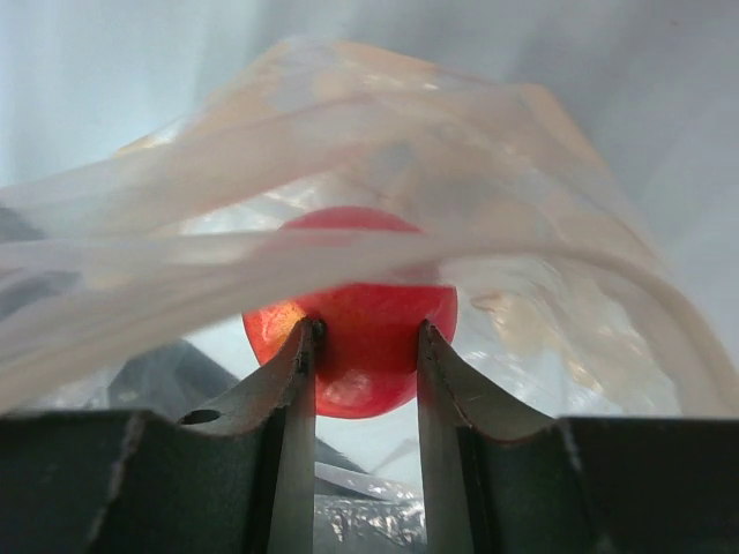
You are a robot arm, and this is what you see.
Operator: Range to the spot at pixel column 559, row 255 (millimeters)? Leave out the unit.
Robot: 197
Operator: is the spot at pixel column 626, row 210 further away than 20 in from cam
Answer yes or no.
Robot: No.
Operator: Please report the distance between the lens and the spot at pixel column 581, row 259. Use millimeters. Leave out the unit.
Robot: 193
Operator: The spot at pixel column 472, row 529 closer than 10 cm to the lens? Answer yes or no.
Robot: Yes.
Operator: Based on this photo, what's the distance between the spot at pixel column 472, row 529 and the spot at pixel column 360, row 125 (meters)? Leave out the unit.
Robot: 0.173
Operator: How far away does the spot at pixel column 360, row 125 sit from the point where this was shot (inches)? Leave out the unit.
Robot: 8.0
